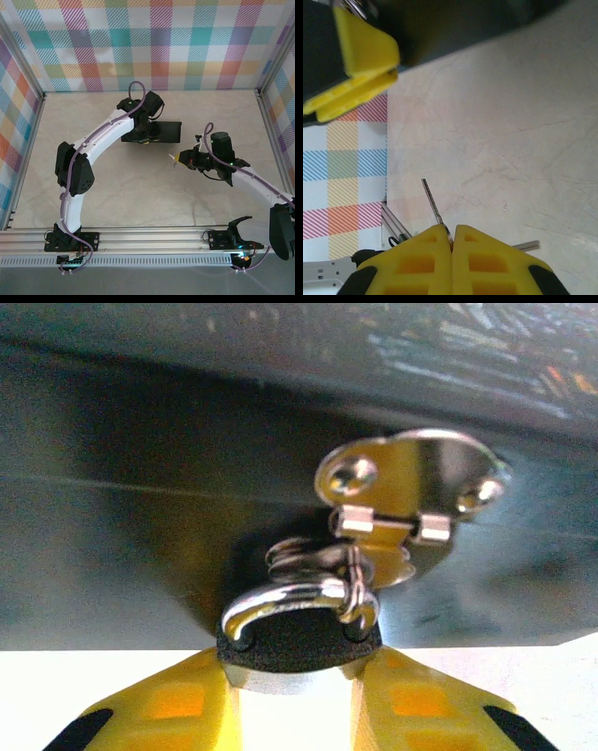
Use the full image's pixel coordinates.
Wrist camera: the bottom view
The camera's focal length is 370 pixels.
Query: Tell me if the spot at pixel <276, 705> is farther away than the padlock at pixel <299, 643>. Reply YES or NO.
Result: YES.
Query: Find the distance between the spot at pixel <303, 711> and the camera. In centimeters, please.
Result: Depth: 28 centimeters.
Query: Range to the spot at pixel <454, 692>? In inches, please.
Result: That's 3 inches.
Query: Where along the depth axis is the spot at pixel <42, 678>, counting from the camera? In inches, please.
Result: Close to 9 inches.
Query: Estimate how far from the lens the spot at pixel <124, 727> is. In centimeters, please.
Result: 6 centimeters or so.
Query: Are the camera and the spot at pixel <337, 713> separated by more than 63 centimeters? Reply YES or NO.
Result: NO.
